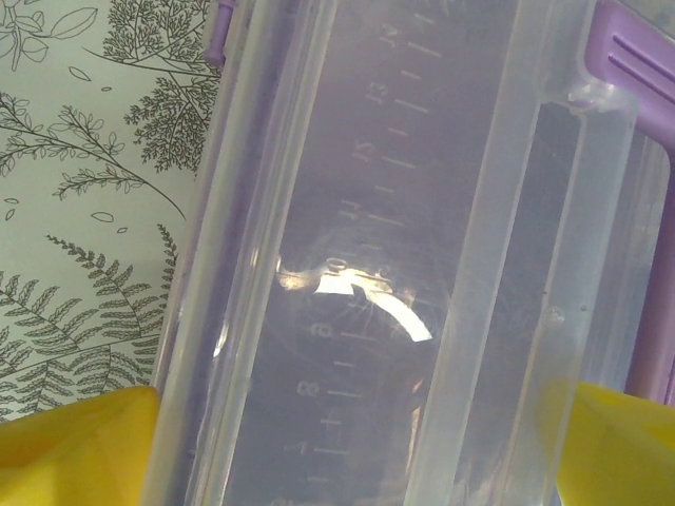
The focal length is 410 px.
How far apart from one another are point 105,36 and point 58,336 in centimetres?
12.8

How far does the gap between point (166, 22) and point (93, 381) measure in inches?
6.20

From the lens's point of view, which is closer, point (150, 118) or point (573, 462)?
point (573, 462)

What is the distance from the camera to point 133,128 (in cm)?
17.4

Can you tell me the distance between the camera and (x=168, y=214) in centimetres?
17.9

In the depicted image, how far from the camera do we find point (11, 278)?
0.17 metres

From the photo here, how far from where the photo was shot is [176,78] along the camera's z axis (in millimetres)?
177

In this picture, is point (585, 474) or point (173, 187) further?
point (173, 187)

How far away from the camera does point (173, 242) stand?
180 millimetres

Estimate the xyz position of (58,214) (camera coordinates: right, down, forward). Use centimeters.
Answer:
(-11.7, -1.6, 16.9)

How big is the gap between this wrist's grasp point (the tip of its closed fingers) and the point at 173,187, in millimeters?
130

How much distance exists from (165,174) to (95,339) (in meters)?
0.08

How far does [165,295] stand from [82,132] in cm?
7.6

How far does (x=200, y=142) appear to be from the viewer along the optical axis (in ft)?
0.59

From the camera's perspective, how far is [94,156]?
17.1 centimetres

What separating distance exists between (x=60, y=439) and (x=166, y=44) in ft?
0.54

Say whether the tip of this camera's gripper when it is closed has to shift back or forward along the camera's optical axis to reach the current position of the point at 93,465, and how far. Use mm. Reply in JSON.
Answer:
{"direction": "back", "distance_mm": 21}

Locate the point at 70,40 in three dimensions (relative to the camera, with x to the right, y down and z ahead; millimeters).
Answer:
(-111, -88, 167)

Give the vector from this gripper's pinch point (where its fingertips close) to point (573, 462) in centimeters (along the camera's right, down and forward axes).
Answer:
(4.5, 0.8, -1.2)

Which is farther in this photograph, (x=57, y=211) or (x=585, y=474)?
(x=57, y=211)

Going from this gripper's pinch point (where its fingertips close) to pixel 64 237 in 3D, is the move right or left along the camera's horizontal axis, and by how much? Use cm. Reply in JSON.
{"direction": "left", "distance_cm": 11.7}

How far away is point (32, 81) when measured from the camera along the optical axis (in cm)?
16.5

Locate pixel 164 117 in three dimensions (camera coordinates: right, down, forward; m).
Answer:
(-0.077, -0.059, 0.177)

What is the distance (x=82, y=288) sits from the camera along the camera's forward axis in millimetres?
173

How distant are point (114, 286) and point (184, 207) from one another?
4.5 cm
